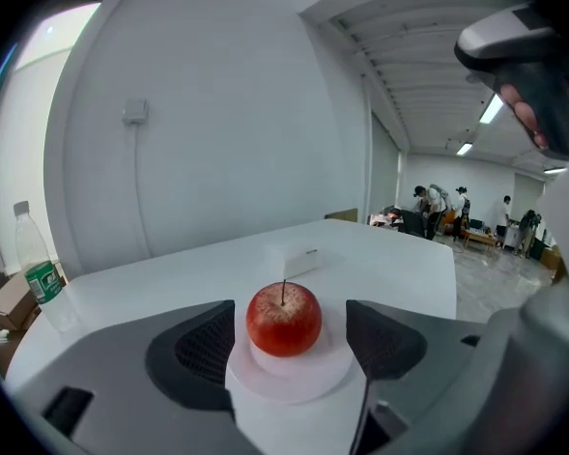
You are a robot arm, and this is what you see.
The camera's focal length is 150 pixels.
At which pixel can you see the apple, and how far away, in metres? <283, 319>, 0.113 m
